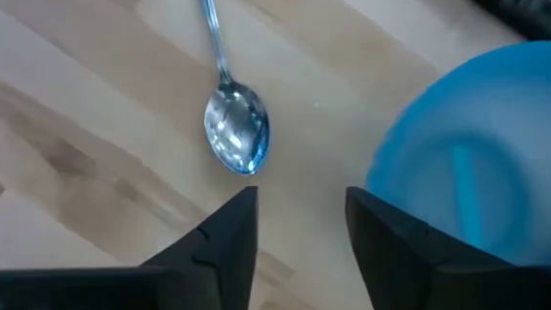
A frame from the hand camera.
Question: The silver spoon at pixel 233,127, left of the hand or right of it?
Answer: left

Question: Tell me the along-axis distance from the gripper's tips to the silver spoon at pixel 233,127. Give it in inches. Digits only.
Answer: 3.9

